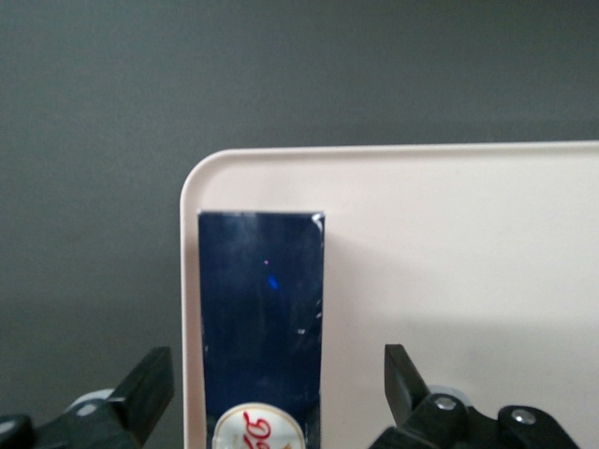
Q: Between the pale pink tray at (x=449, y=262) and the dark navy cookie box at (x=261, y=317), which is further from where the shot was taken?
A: Probably the pale pink tray.
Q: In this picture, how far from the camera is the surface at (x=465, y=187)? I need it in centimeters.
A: The depth is 24.6 centimeters.
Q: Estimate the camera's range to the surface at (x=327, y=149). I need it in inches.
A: It's about 9.6 inches away.
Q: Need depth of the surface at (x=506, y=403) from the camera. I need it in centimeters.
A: Maybe 24.0 centimeters.
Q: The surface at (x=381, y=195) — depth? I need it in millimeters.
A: Looks like 249 millimeters.
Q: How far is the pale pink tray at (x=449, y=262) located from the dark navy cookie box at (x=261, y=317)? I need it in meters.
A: About 0.140 meters apart.
